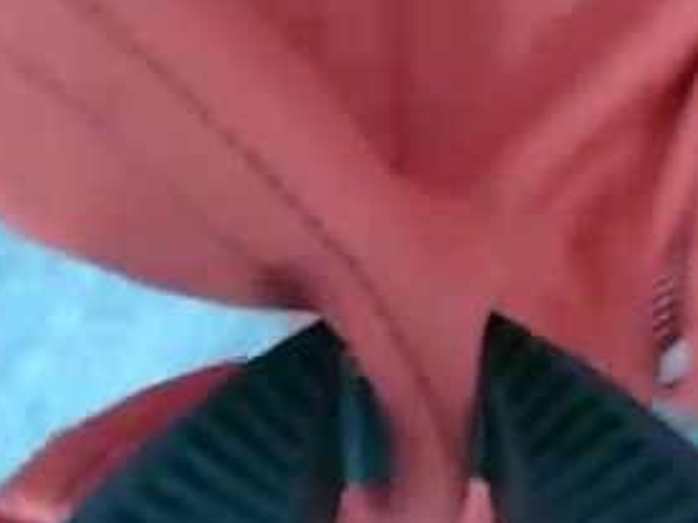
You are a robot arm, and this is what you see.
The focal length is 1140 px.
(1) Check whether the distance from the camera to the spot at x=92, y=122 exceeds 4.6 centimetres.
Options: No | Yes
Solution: Yes
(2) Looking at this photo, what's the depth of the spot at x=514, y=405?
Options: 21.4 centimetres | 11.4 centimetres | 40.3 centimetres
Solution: 11.4 centimetres
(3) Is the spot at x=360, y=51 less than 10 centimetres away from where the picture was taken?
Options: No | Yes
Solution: No
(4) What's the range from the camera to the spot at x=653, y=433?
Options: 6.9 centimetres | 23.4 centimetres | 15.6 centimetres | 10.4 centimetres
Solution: 10.4 centimetres
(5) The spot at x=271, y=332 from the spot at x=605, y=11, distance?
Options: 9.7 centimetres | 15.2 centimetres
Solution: 9.7 centimetres
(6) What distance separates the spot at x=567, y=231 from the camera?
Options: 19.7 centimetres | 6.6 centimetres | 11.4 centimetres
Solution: 19.7 centimetres
